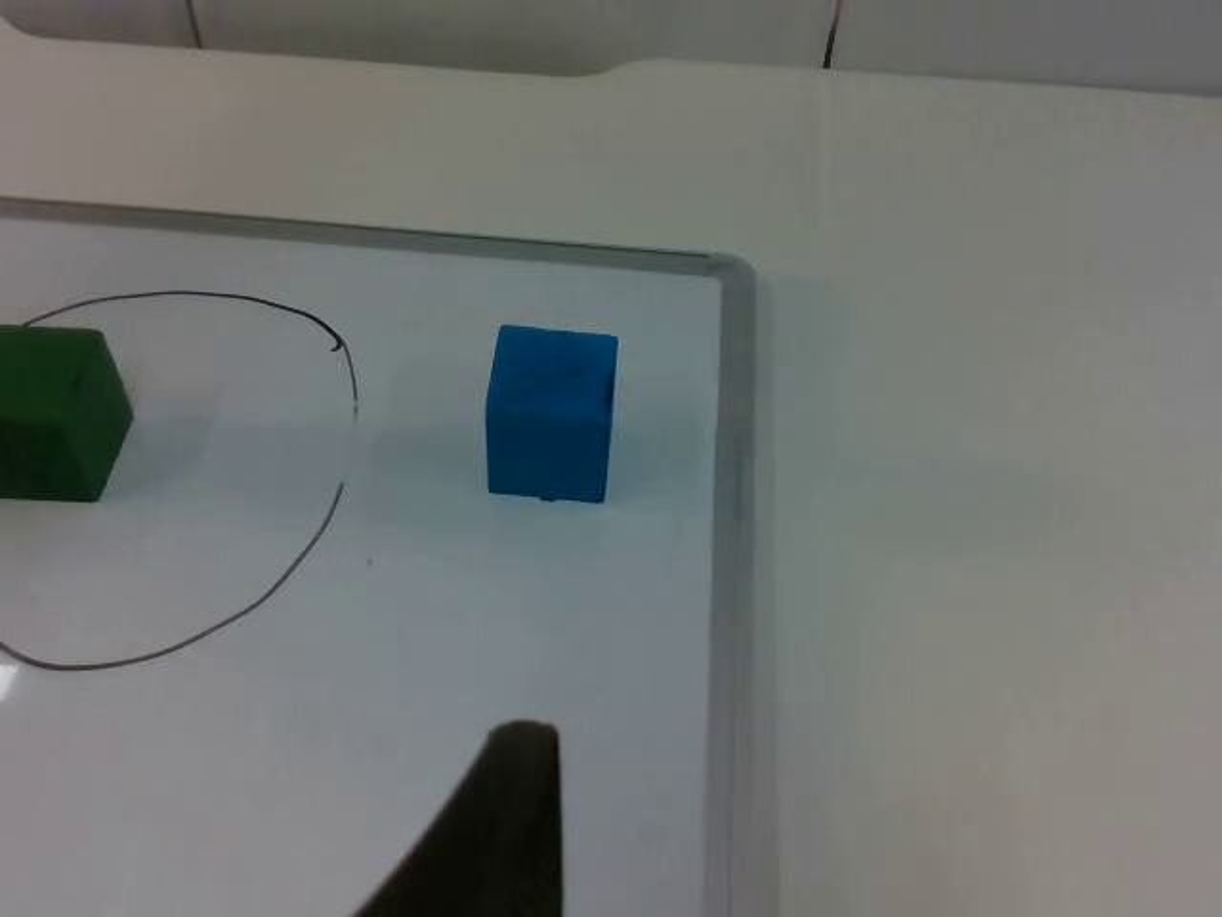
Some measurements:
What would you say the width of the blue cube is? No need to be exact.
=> 2 inches
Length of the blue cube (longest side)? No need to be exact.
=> 3 inches
